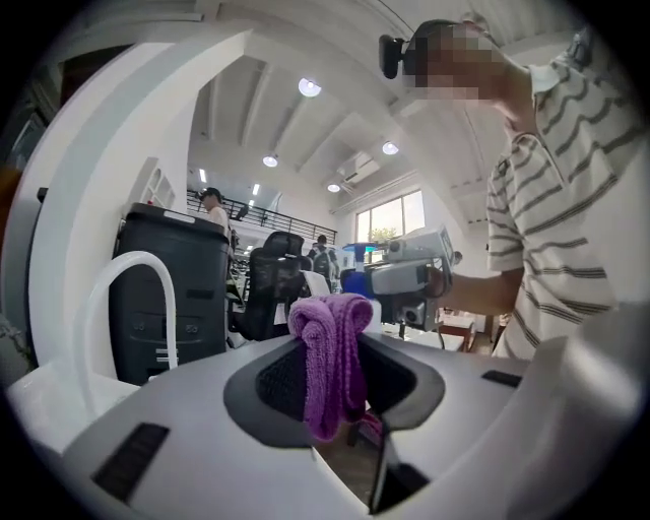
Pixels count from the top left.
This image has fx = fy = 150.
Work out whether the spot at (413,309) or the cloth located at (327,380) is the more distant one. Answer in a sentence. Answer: The spot at (413,309) is further.
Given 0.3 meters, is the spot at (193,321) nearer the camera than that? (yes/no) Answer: no
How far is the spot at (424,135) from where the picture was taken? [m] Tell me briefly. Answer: About 1.406 meters.
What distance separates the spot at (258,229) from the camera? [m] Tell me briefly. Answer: Maybe 5.386 meters.
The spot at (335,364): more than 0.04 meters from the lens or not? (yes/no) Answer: yes
